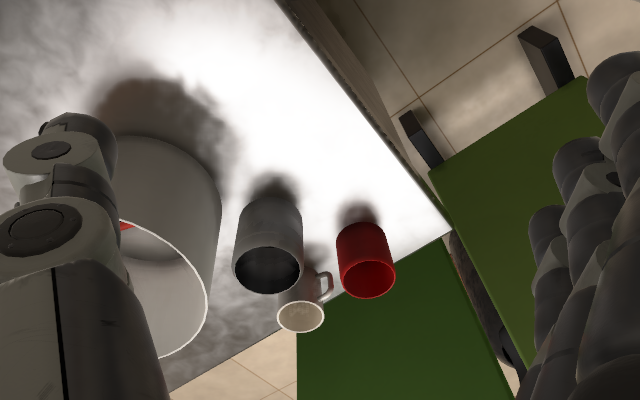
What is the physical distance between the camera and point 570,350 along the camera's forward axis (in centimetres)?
8.5

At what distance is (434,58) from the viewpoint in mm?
1562

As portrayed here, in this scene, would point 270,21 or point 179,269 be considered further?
point 179,269

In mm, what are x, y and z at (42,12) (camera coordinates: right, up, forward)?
(-380, 257, 587)

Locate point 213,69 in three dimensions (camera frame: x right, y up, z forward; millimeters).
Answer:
(-160, 195, 643)

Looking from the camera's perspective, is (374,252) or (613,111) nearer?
(613,111)

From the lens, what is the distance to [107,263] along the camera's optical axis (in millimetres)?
101

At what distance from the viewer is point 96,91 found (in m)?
0.652

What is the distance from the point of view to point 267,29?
61.5cm

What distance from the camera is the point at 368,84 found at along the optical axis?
1.269 metres

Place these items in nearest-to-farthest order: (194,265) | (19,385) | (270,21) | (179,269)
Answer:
(19,385) < (194,265) < (270,21) < (179,269)

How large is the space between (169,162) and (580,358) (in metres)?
0.658

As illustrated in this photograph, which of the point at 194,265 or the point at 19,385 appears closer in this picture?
the point at 19,385

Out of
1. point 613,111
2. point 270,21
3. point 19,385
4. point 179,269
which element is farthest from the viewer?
point 179,269

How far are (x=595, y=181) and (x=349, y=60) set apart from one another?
112.1 centimetres

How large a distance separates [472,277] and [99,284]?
1.815 m

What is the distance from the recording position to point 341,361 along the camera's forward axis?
133.0 centimetres

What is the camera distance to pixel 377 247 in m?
0.759

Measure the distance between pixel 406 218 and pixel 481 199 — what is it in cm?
62.3

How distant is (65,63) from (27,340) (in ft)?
2.222

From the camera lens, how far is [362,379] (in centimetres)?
123.6

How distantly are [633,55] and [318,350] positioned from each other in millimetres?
1408

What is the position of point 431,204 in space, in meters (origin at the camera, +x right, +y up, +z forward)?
(0.209, -0.008, 0.803)
